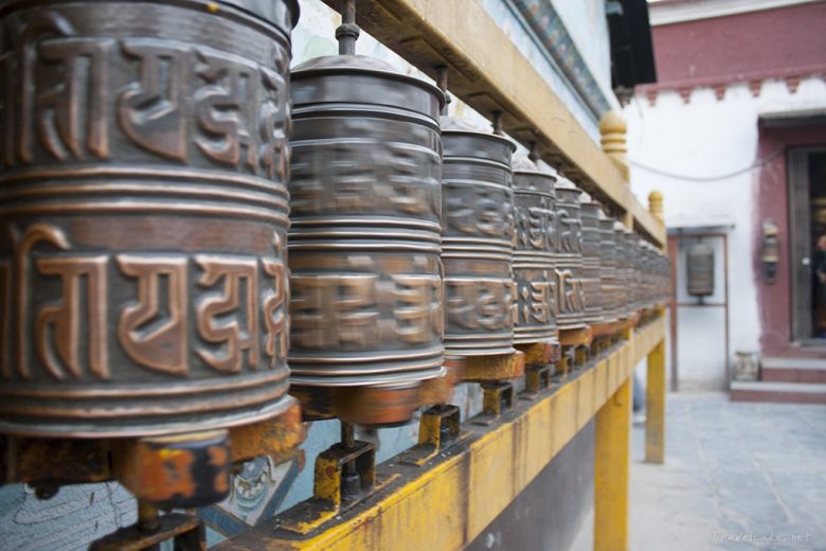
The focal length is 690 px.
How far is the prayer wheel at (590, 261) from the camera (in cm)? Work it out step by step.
Endpoints: (588, 198), (592, 325)
Physical span ≈ 33.8 cm
Span in pixels = √((592 - 588)² + (325 - 198)²) = 127 px
Depth = focal length · physical span / span in pixels = 690 · 33.8 / 127 = 183.6 cm
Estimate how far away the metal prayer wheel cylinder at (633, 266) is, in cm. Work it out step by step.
Endpoints: (631, 229), (637, 313)
Physical span ≈ 34.2 cm
Span in pixels = √((637 - 631)² + (313 - 229)²) = 84 px
Depth = focal length · physical span / span in pixels = 690 · 34.2 / 84 = 280.9 cm
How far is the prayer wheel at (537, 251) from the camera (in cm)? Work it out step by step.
Endpoints: (532, 161), (534, 344)
Physical span ≈ 35.8 cm
Span in pixels = √((534 - 532)² + (344 - 161)²) = 183 px
Depth = focal length · physical span / span in pixels = 690 · 35.8 / 183 = 135.0 cm
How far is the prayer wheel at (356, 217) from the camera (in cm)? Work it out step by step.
Endpoints: (368, 56), (368, 426)
Physical span ≈ 39.5 cm
Span in pixels = 426 - 56 = 370 px
Depth = focal length · physical span / span in pixels = 690 · 39.5 / 370 = 73.7 cm
